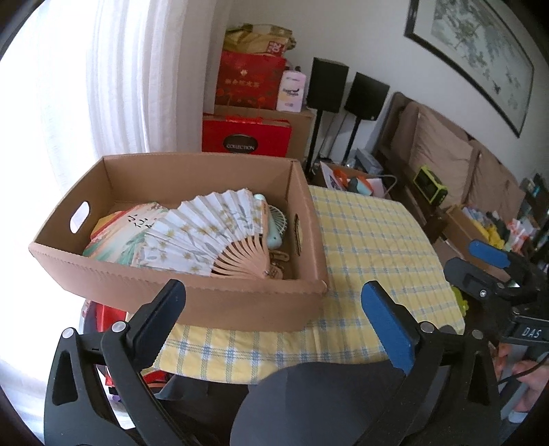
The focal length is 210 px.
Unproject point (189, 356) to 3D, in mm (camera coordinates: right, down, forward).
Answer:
(-91, 145, 184)

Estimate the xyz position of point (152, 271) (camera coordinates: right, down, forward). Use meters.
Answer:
(-0.104, 0.041, 0.158)

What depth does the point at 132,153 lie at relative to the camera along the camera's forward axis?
0.337m

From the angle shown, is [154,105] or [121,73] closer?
[121,73]

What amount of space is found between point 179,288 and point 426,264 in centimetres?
43.5

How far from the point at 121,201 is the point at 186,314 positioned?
30.9 cm

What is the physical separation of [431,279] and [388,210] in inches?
7.69

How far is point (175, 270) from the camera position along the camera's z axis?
23.1cm

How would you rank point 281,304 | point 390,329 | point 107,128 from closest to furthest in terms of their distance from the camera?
point 390,329, point 281,304, point 107,128

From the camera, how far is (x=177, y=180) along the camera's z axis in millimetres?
360

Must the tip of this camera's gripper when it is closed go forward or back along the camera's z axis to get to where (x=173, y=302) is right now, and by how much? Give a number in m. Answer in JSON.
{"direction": "back", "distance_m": 0.048}

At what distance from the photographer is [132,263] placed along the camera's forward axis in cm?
24.3

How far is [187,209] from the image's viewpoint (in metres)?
0.294

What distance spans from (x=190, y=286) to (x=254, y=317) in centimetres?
7.3

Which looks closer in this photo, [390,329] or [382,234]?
[390,329]

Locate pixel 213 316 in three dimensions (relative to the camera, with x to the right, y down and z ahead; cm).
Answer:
(-6.0, 9.3, 19.1)

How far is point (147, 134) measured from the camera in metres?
0.324

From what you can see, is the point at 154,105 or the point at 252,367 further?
the point at 154,105

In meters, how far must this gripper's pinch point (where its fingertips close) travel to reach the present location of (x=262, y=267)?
0.112

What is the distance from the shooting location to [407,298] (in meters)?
0.276

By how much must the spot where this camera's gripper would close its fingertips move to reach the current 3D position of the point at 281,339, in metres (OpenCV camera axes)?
(0.010, 0.098, 0.085)

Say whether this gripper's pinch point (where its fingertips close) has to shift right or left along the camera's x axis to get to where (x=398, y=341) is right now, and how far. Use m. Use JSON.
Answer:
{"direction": "right", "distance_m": 0.046}

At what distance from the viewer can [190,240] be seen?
0.254 metres

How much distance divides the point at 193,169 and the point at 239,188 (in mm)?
91

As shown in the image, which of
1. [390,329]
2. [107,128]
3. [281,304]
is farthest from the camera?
[107,128]

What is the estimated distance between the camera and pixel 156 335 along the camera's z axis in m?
0.065

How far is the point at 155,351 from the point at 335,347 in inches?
8.53
